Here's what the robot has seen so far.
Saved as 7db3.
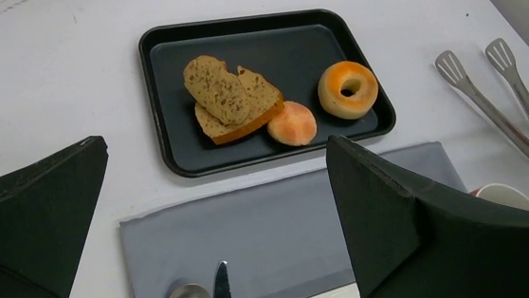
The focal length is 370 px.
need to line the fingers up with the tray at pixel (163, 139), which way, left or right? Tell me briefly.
The tray at pixel (163, 139)? left.
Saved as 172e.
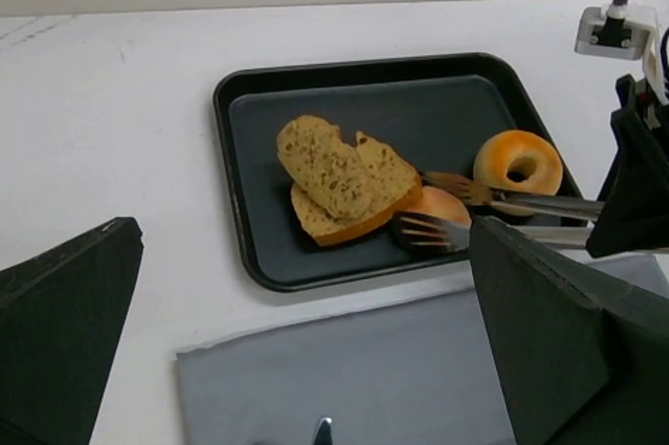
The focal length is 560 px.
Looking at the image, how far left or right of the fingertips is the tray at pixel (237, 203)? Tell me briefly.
70 millimeters left, roughly.
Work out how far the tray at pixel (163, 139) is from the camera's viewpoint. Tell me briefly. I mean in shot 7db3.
About 472 millimeters from the camera.
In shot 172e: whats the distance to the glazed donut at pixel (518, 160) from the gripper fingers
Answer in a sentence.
That's about 449 millimeters.
